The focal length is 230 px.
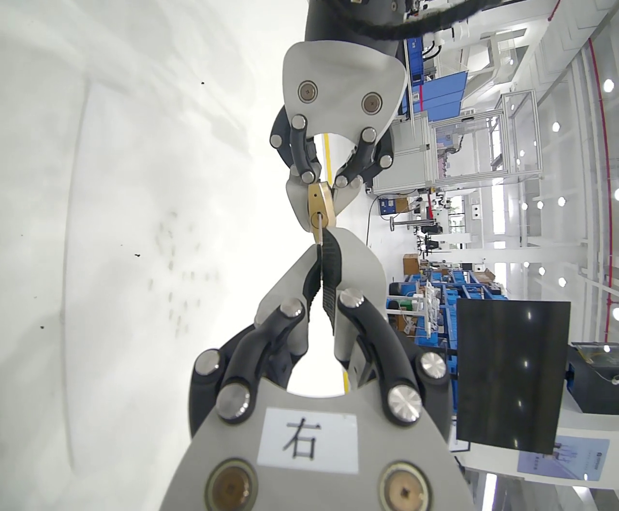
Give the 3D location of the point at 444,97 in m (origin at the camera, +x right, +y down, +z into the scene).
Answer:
(3.114, -3.584, 5.310)

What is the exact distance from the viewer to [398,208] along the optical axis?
136.42 inches

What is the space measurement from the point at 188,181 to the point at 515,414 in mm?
2404

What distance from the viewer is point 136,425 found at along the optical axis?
183 millimetres

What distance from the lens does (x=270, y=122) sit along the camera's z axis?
34.8 centimetres

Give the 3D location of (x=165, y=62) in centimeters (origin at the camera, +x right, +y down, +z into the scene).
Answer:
(-14.8, -18.5, 21.2)

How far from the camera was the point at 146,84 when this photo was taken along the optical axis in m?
0.20

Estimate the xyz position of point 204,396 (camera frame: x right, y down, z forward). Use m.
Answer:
(-0.032, 0.043, 0.065)

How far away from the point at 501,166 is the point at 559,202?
3653mm

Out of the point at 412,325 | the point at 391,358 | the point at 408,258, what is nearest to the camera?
the point at 391,358

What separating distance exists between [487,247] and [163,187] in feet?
22.72

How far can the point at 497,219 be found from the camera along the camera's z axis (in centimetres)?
536.2

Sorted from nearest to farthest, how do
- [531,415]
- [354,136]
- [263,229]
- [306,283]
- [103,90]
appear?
[306,283] < [354,136] < [103,90] < [263,229] < [531,415]

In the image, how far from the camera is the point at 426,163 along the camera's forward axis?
268.7 centimetres

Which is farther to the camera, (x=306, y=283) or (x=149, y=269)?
(x=149, y=269)

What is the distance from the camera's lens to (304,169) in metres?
0.15

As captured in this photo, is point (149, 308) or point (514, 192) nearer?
point (149, 308)

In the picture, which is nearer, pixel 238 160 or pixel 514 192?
pixel 238 160

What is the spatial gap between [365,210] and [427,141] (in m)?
1.07

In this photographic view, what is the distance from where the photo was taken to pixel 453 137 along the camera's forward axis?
8.809ft

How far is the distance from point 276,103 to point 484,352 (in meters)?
2.07

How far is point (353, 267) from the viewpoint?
103mm

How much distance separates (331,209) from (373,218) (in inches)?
130.67
